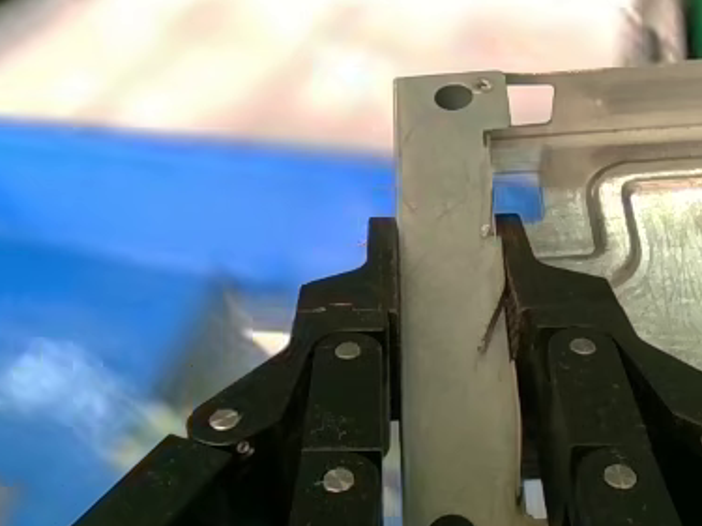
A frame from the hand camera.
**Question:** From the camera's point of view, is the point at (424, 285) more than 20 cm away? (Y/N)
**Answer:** N

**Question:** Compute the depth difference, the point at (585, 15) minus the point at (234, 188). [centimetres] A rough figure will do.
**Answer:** 19 cm

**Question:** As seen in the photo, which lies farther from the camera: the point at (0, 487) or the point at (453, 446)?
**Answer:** The point at (0, 487)

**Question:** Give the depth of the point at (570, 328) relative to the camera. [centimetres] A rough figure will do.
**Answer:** 12 cm

